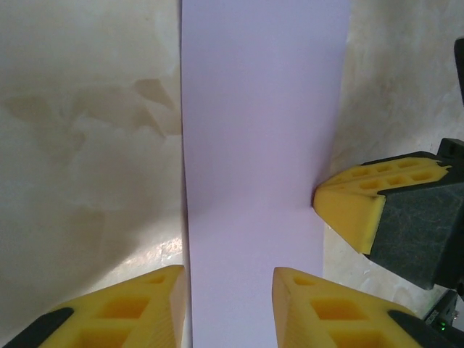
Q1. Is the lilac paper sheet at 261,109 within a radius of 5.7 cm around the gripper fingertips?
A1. no

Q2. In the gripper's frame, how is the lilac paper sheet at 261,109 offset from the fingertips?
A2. right 1.4 cm; up 4.2 cm; forward 6.1 cm

